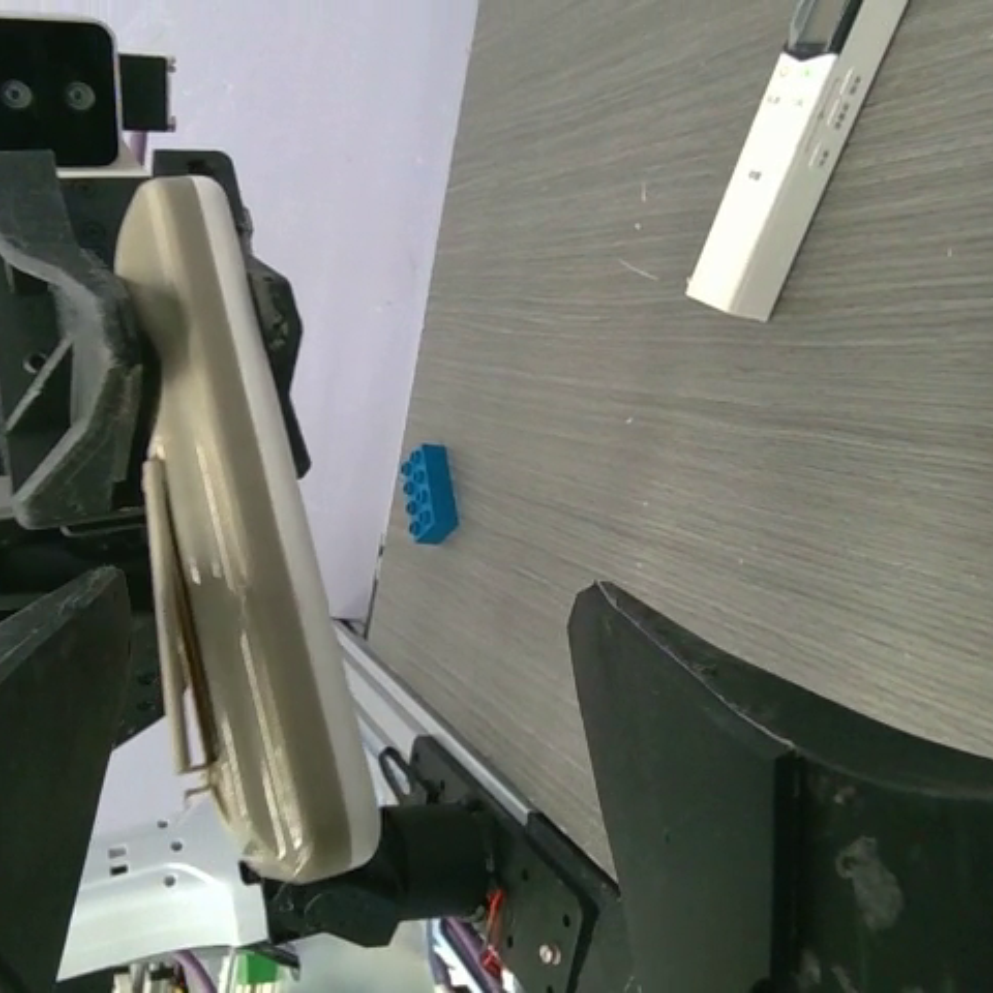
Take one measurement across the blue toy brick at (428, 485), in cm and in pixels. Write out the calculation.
Physical span ≈ 7.2 cm
Endpoints: (422, 443), (437, 546)
Apparent span = √((437 - 422)² + (546 - 443)²) = 104 px
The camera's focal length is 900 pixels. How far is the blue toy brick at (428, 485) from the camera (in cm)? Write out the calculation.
Distance = focal length × physical span / apparent span = 900 × 7.2 / 104 = 62.3 cm
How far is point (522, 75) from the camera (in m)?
0.587
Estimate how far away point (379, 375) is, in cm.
77.4
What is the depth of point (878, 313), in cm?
32.7
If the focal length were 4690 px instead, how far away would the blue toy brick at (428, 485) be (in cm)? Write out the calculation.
Distance = focal length × physical span / apparent span = 4690 × 7.2 / 104 = 324.7 cm
